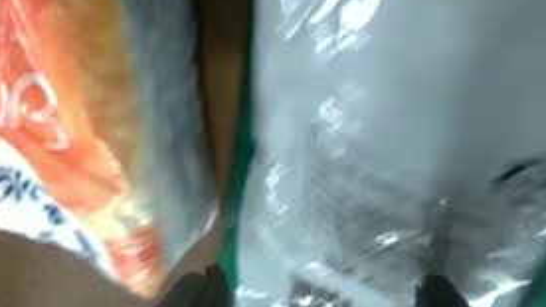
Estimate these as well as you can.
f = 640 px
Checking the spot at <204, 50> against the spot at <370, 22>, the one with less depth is the spot at <370, 22>.
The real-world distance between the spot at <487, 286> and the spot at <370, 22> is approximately 4.1 centimeters.
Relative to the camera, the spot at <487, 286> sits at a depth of 9.0 centimeters.
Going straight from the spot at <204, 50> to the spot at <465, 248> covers 5.4 centimeters.
